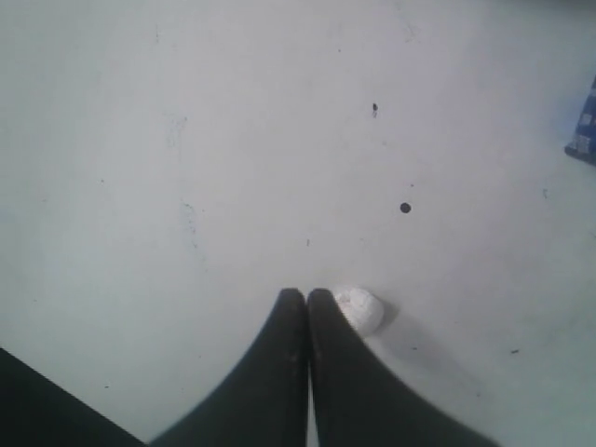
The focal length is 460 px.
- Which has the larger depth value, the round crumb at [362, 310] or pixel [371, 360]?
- The round crumb at [362, 310] is further.
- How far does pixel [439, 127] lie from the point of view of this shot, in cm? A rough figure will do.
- Around 18 cm.
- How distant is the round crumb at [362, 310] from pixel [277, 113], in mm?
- approx 90 mm
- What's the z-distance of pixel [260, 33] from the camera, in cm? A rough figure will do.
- About 19 cm from the camera.
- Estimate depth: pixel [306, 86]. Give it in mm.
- Estimated at 186 mm.
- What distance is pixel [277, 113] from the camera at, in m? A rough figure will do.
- Approximately 0.19 m.
